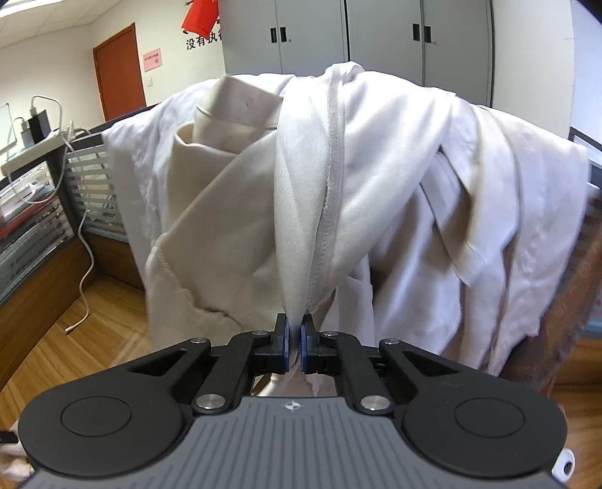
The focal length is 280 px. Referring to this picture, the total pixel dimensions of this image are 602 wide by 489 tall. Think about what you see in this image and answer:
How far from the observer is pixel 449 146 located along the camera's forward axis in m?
0.157

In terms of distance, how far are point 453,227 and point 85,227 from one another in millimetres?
692

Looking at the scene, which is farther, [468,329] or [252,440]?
[468,329]

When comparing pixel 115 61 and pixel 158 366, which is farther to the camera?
pixel 115 61

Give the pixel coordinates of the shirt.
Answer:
(301, 211)

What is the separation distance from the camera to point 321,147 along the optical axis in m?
0.133

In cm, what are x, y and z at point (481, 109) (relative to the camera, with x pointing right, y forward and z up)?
(14.0, 15.7, 11.0)

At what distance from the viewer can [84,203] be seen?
46.9 centimetres

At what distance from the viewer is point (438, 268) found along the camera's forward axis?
0.190 metres

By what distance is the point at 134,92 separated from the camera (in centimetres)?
241.3

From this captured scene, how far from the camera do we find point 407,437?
0.143ft

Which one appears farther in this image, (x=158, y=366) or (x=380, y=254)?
(x=380, y=254)

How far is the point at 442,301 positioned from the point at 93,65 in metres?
4.251

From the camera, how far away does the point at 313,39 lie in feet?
4.642

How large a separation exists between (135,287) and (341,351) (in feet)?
2.004

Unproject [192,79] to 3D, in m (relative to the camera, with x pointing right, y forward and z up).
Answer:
(-0.999, 2.157, 1.675)

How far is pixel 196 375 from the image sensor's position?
71 mm

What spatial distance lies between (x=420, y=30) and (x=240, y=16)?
1236 millimetres
